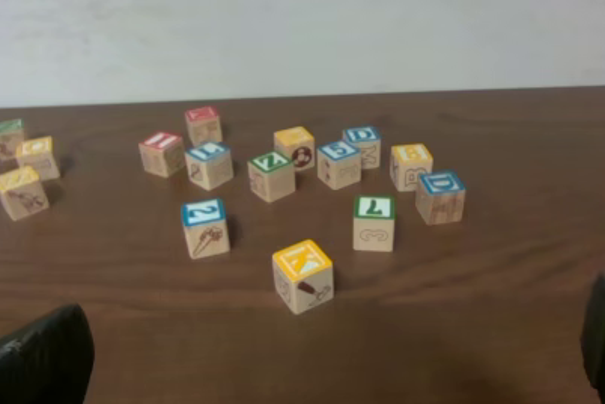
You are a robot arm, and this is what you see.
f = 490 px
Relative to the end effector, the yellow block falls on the left.
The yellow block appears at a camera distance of thirty centimetres.
